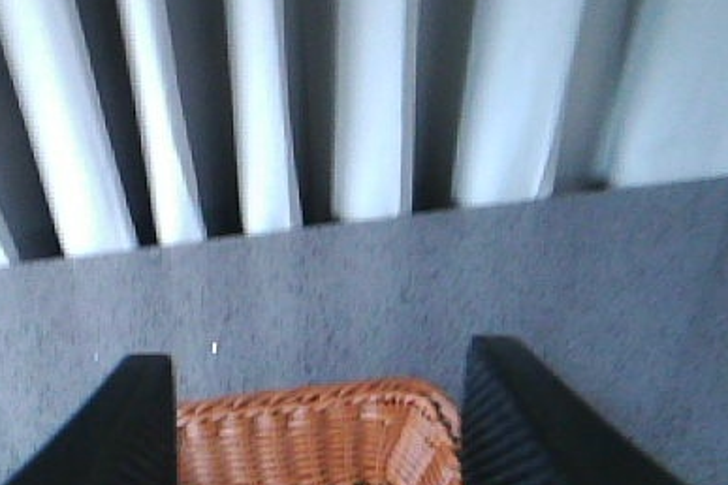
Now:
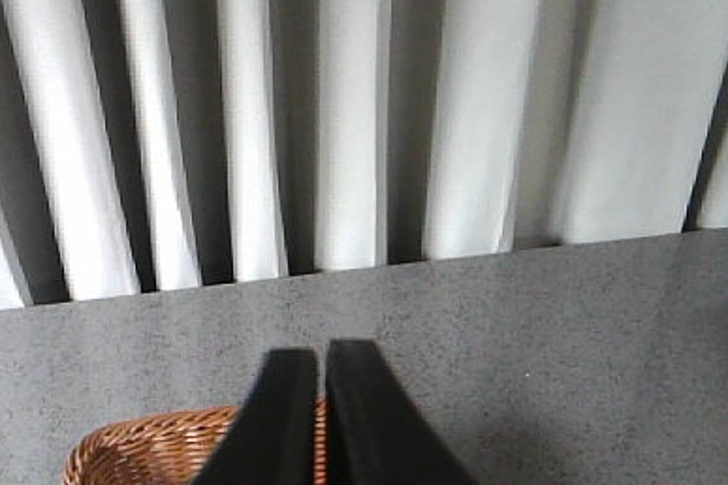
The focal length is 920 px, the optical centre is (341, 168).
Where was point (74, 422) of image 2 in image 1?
[65, 403]
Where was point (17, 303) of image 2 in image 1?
[1, 259]
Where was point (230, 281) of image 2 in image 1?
[237, 231]
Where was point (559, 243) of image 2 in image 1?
[606, 185]
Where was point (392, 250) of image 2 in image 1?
[418, 194]
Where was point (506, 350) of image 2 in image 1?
[547, 315]
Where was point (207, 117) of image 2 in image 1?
[205, 55]
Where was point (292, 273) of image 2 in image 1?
[306, 223]
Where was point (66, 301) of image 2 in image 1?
[56, 257]
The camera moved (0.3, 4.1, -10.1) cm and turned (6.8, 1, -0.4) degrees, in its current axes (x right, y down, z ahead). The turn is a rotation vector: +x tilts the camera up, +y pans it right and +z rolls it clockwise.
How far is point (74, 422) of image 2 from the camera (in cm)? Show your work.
In image 1: (65, 403)
Lens distortion: small
With the camera's turn undone = (65, 403) rotated by (-6.8, -1, 0.4) degrees = (34, 523)
Parallax in y = 523 - 422 = 101 px
Pixels from centre = 523 - 168 = 355 px
Depth = (focal length * move down - pixels from centre * move ahead) / parallax = (920 * 4.1 - 355 * (-10.1)) / 101 = (3772 - (-3585.5)) / 101 = 7357.5 / 101 = 72.8 cm
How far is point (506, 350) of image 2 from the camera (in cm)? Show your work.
In image 1: (547, 315)
Lens distortion: small
With the camera's turn undone = (547, 315) rotated by (-6.8, -1, 0.4) degrees = (534, 430)
Parallax in y = 430 - 350 = 80 px
Pixels from centre = 430 - 168 = 262 px
Depth = (focal length * move down - pixels from centre * move ahead) / parallax = (920 * 4.1 - 262 * (-10.1)) / 80 = (3772 - (-2646.2)) / 80 = 6418.2 / 80 = 80.2 cm
